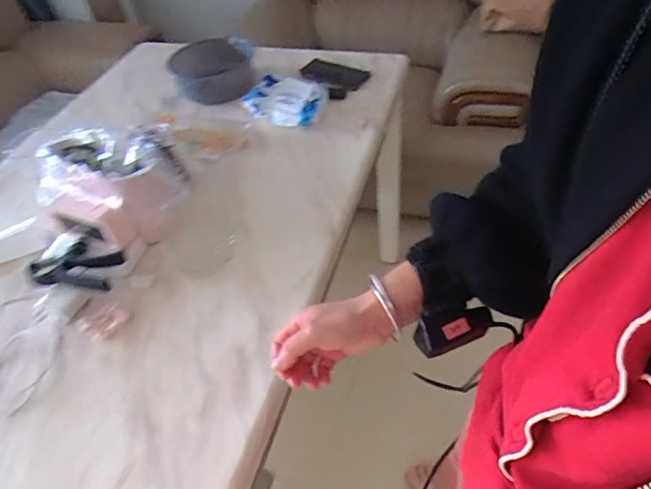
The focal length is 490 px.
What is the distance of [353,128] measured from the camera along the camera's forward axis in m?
1.071

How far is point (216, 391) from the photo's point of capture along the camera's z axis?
641 mm

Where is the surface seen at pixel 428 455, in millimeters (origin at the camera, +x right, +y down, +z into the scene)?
(278, 565, 1304)

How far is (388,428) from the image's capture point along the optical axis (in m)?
1.327

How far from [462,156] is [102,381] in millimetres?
1581

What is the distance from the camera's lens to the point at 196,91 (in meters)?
1.179

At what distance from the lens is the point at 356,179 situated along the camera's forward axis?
958 mm

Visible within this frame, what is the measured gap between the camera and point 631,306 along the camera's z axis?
228 millimetres

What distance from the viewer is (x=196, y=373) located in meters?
0.663

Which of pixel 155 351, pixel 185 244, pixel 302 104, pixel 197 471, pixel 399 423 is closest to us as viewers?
pixel 197 471

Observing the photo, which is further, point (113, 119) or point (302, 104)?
point (113, 119)

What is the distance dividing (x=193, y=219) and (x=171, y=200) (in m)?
0.046

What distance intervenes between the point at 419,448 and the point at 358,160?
81.7 cm

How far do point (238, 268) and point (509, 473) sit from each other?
55.6 cm

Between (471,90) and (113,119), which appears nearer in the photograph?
(113,119)

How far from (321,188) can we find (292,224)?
10.9 centimetres

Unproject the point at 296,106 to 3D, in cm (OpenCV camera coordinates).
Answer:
(-6.3, -30.3, 107.0)

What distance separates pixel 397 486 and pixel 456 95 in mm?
1198

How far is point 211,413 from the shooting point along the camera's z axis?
0.616 metres

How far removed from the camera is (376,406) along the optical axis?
1.337 meters

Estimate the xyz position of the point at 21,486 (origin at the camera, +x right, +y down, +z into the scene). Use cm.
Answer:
(-36.7, 29.2, 58.6)

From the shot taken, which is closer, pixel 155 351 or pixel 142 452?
pixel 142 452

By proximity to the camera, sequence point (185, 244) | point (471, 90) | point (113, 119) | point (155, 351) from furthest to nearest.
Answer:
1. point (471, 90)
2. point (113, 119)
3. point (185, 244)
4. point (155, 351)
